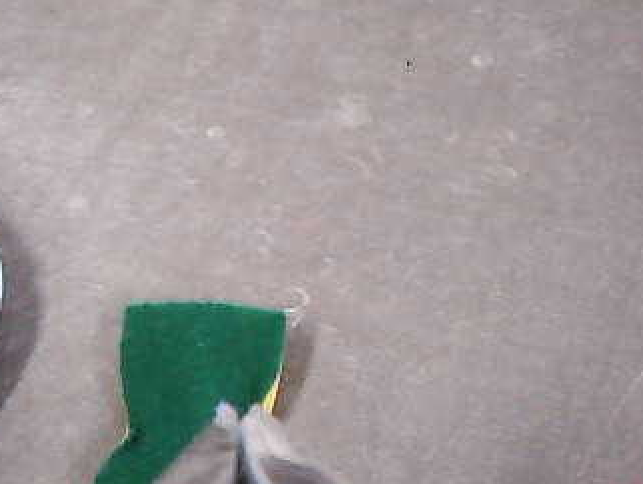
The range from the camera to pixel (464, 399) is 14.9 inches.
The range from the camera to pixel (324, 171) is 18.4 inches.
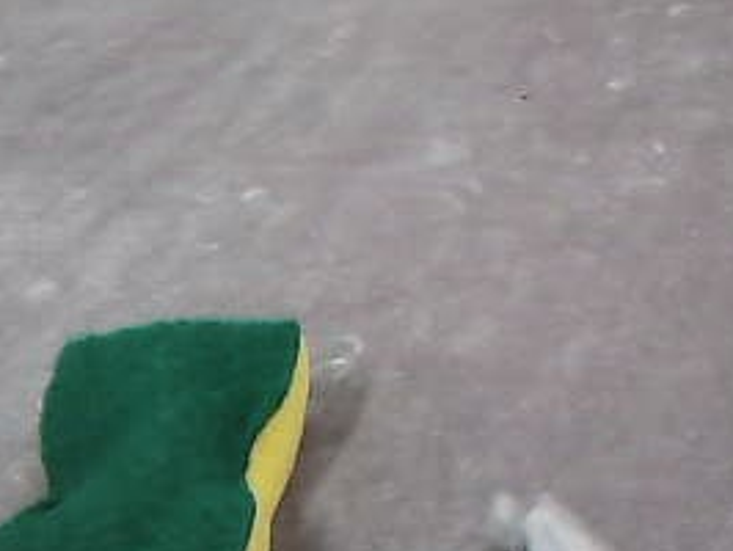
The range from the camera to pixel (693, 318) is 14.5 inches.
The range from the camera to pixel (698, 444) is 12.5 inches.
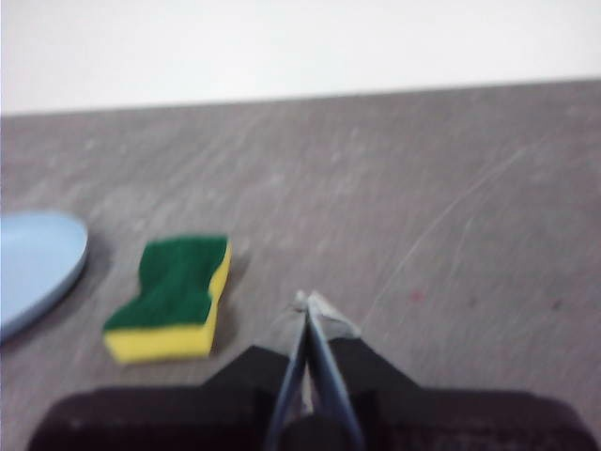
The range from the camera to pixel (327, 27) is 28.4 inches.
The range from the camera to pixel (262, 117) is 27.5 inches.
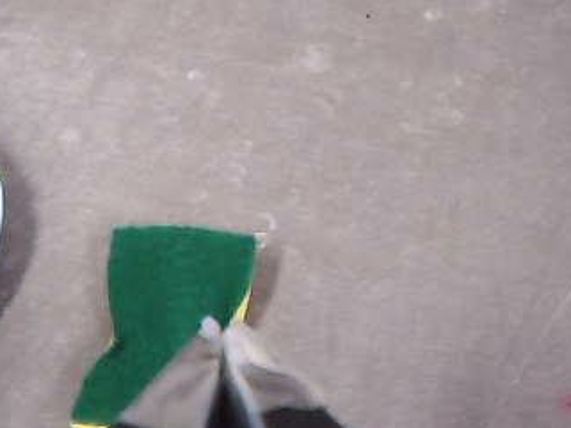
The range from the camera to pixel (176, 171) is 17.1 inches.
The range from the camera to pixel (498, 332) is 14.8 inches.
